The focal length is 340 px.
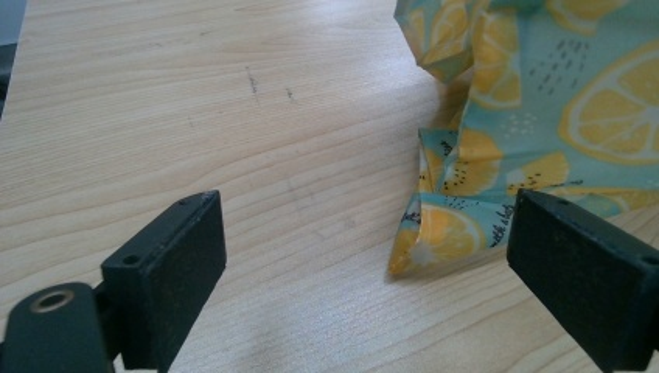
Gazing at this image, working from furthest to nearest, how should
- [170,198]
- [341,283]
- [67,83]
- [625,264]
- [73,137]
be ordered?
1. [67,83]
2. [73,137]
3. [170,198]
4. [341,283]
5. [625,264]

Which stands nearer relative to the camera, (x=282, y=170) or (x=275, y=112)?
(x=282, y=170)

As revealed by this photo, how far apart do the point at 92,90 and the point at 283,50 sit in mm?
131

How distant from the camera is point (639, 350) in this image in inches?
2.44

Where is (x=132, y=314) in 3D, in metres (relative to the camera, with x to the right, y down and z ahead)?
(-0.037, 0.024, 0.062)

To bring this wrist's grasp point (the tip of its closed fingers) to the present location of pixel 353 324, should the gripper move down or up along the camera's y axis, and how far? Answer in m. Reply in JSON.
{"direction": "down", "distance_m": 0.049}

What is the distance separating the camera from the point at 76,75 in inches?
9.11

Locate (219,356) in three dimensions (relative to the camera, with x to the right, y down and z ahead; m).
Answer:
(-0.043, 0.066, 0.131)

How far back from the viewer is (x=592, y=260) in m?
0.07

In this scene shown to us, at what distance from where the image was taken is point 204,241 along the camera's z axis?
8.4 centimetres

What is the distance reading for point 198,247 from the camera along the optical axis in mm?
81

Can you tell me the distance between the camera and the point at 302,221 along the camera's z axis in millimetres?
166

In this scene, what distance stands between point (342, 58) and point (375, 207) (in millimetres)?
127

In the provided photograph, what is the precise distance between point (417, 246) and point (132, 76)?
0.718 feet

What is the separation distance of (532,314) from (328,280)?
0.09 m

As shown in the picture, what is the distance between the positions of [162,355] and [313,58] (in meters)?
0.22

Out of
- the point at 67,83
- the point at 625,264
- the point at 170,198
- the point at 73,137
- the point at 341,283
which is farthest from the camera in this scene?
the point at 67,83

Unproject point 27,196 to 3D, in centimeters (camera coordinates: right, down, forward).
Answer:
(-15.7, 0.5, 17.4)

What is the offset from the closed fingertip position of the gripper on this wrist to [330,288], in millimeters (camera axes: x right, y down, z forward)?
(-9, 37, 33)

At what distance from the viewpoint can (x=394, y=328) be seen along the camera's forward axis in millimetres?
137

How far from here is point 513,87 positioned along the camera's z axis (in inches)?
5.28

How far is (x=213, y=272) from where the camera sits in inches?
3.57

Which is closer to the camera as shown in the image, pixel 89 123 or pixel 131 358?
pixel 131 358

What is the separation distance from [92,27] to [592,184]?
0.35 m

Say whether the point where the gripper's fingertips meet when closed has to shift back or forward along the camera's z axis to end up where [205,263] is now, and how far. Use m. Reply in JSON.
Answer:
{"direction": "back", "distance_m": 0.027}

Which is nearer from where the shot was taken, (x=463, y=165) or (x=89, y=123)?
(x=463, y=165)

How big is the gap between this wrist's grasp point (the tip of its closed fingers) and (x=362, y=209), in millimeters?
57
